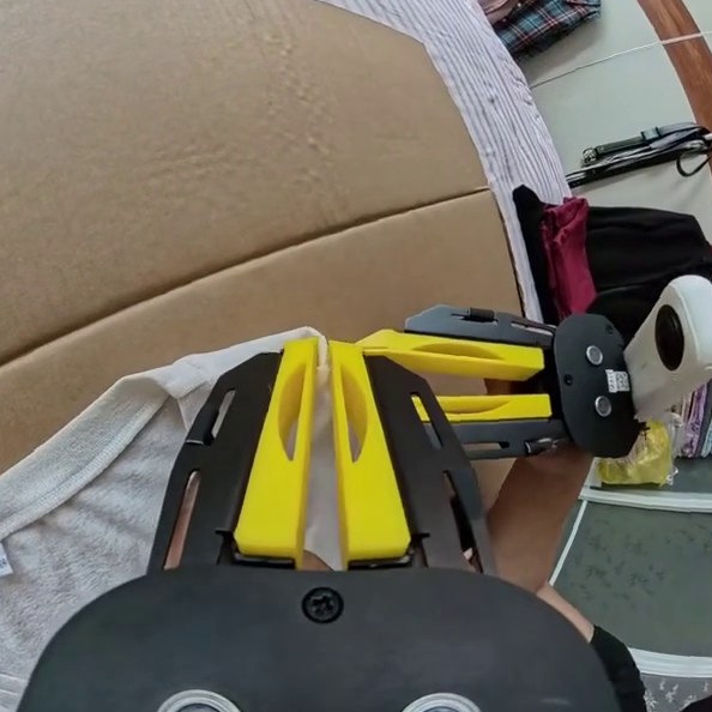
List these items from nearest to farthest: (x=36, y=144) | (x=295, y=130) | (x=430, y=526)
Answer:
(x=430, y=526) → (x=36, y=144) → (x=295, y=130)

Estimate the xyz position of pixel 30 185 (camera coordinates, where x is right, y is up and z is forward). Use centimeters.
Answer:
(-18.8, 10.1, 12.2)

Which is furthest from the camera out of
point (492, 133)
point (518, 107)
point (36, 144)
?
point (518, 107)

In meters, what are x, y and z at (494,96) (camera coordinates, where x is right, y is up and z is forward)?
(0.384, 0.660, 0.690)

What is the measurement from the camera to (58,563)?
0.13 meters

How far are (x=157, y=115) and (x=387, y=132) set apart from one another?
0.26 metres

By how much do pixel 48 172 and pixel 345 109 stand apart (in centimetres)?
28.4

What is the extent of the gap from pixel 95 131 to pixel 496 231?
555 millimetres

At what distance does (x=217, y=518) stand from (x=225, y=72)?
0.31m

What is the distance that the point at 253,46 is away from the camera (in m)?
0.22

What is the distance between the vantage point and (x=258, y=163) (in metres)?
0.23

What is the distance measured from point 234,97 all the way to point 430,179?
267 millimetres

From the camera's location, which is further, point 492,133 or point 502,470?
point 492,133

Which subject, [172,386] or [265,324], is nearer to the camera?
[172,386]

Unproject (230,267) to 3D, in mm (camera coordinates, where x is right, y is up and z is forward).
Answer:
(-86, 61, 219)

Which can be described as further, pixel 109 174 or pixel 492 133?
pixel 492 133

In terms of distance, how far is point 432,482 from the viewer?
0.08m

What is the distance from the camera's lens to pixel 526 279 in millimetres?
652

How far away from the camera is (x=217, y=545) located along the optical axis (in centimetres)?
5.9

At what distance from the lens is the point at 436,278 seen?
38.7 centimetres

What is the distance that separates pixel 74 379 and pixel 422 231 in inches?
14.26

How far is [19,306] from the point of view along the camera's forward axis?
12.5 centimetres

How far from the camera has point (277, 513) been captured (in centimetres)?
6.7
